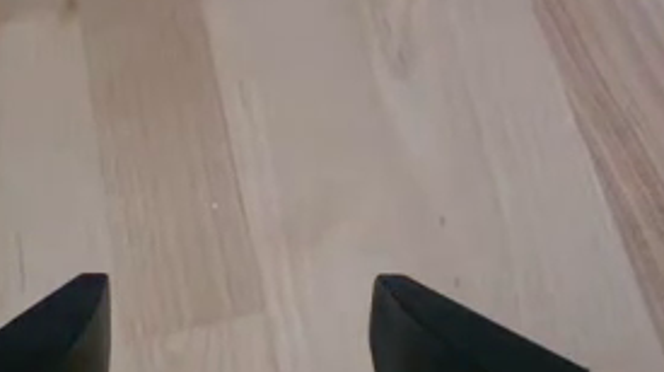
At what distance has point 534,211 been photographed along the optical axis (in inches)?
8.61

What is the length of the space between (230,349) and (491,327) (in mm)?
147

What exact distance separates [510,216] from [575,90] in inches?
1.48

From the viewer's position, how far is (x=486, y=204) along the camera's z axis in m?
0.222

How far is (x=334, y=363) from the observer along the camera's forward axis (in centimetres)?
22.1

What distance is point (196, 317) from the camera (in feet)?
0.768

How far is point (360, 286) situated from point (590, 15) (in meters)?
0.095

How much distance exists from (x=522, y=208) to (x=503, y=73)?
0.126 feet

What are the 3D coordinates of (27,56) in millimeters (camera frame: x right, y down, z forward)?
(-113, -48, 275)

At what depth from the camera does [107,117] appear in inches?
10.23

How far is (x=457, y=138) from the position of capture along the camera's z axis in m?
0.228

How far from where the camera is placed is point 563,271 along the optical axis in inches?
8.40

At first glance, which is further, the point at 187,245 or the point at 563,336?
the point at 187,245

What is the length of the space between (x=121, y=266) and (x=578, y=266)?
131 mm

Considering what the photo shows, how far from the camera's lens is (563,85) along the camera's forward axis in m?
0.225

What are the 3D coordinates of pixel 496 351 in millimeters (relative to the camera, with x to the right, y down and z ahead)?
(16, 17, 86)

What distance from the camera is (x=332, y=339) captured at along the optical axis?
0.732ft

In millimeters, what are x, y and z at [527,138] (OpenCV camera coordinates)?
(50, -13, 224)

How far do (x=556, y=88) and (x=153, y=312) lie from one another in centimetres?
13.2
